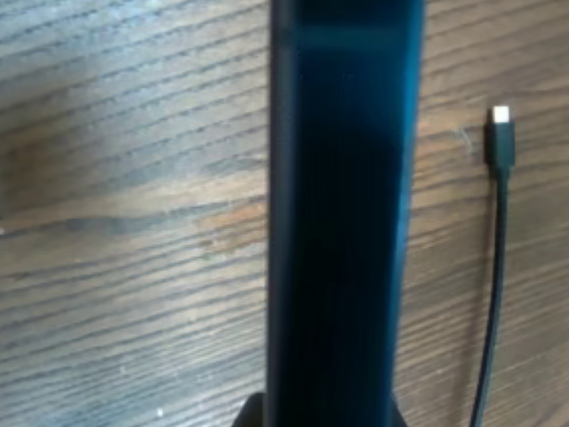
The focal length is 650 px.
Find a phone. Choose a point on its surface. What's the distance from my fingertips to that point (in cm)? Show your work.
Where the fingertips would meet: pixel (285, 426), depth ≈ 9.5 cm
Phone: pixel (343, 135), depth ≈ 4.7 cm
Forward = object depth - fingertip depth = 4.7 - 9.5 = -4.8 cm
Right of the fingertips ≈ 0.5 cm
Down from the fingertips ≈ -3.8 cm
Total distance = sqrt(forward^2 + right^2 + down^2) = sqrt((-4.8)^2 + 0.5^2 + (-3.8)^2) = 6.1 cm
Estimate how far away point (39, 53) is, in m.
0.210
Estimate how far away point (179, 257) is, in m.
0.238
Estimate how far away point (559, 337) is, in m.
0.329
